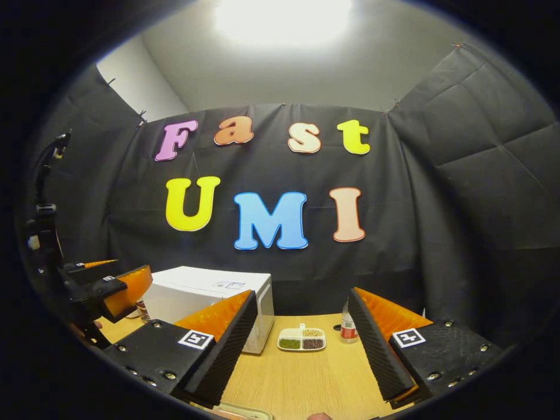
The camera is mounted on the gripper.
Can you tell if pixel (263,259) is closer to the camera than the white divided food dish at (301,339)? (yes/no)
no
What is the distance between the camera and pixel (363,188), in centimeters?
87.9 centimeters
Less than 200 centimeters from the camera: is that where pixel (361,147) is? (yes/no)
yes
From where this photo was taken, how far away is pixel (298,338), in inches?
19.6 inches
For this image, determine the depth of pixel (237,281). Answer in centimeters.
55.4 centimeters
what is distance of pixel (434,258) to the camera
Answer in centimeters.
53.9 centimeters
